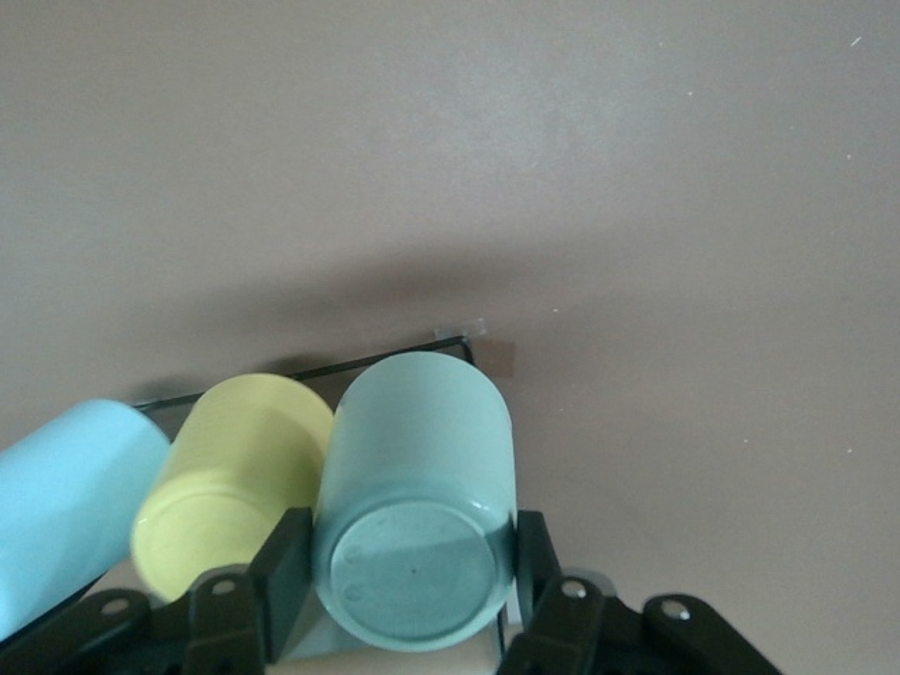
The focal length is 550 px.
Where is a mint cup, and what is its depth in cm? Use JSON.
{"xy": [415, 477], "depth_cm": 14.0}
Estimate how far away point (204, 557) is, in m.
0.199
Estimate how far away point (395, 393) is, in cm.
18.2
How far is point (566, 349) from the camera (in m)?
0.328
